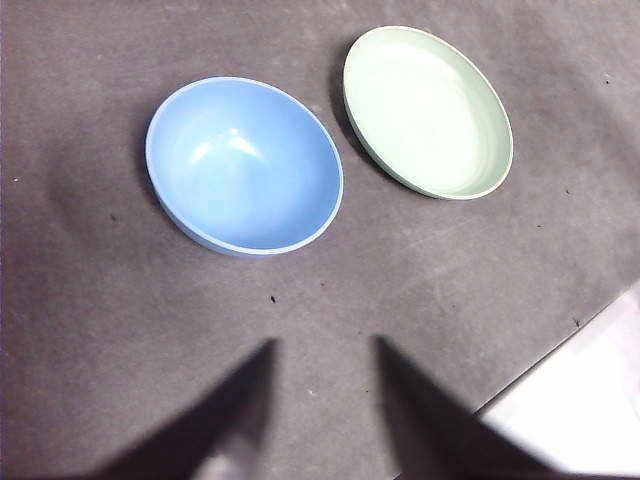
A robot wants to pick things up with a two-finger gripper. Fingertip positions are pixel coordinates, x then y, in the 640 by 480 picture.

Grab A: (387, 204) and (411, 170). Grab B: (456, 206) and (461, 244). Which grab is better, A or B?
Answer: A

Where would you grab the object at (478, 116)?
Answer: [[435, 176], [437, 211]]

